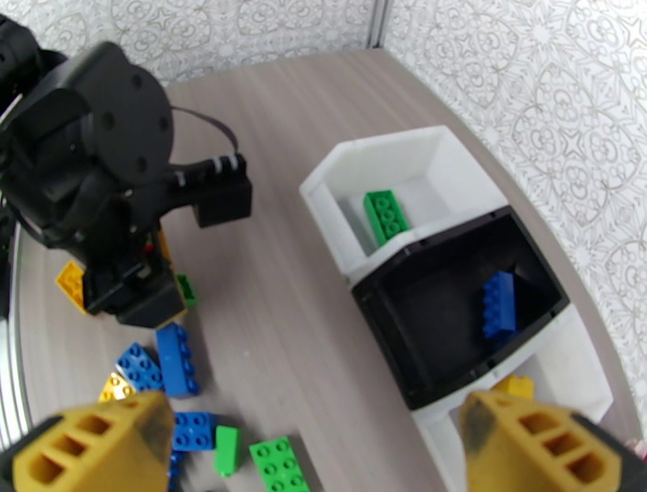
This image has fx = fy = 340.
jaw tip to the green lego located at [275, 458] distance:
0.184 m
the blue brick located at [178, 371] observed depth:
0.245 m
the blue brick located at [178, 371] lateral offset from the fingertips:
left: 0.118 m
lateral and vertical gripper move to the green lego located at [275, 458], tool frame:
left: 0.038 m, down: 0.167 m
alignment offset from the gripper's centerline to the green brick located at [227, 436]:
left: 0.073 m, down: 0.145 m
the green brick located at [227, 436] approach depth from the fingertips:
0.075 m
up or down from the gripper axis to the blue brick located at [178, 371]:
down
